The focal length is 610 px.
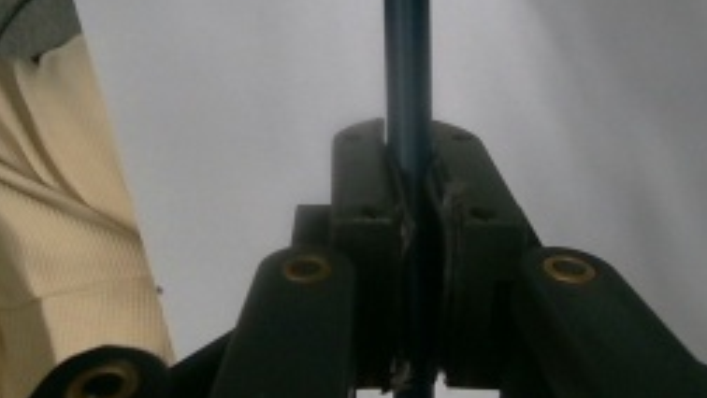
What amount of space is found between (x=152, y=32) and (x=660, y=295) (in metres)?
0.206

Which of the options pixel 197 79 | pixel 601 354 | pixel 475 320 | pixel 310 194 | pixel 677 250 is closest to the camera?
pixel 601 354

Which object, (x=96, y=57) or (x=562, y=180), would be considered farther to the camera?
(x=96, y=57)

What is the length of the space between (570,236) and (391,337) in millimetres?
124

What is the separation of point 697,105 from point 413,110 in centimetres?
13.7

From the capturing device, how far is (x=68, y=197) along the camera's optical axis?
297 mm

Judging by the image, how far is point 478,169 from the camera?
91 millimetres

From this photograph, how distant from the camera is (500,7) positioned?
0.678ft

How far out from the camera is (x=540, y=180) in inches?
7.67

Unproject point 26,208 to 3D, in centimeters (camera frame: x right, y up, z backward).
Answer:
(-15.4, -0.4, -28.5)

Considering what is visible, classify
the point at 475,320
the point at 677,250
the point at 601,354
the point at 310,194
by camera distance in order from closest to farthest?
1. the point at 601,354
2. the point at 475,320
3. the point at 677,250
4. the point at 310,194

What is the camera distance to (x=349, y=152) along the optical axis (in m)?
0.096

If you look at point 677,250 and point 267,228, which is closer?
point 677,250

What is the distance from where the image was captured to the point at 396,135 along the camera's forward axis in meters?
0.092

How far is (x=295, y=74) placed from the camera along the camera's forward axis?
0.223m

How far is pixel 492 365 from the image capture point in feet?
0.273

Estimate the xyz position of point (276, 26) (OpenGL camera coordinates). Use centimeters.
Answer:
(-3.0, 6.6, -22.8)

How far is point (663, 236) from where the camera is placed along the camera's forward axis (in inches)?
7.22

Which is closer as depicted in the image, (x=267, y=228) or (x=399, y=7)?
(x=399, y=7)

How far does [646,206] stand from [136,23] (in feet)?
0.666

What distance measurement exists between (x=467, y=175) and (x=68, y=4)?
1.208m

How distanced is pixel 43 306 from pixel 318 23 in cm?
17.9

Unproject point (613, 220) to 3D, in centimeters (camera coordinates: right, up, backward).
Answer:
(7.9, -0.6, -18.8)
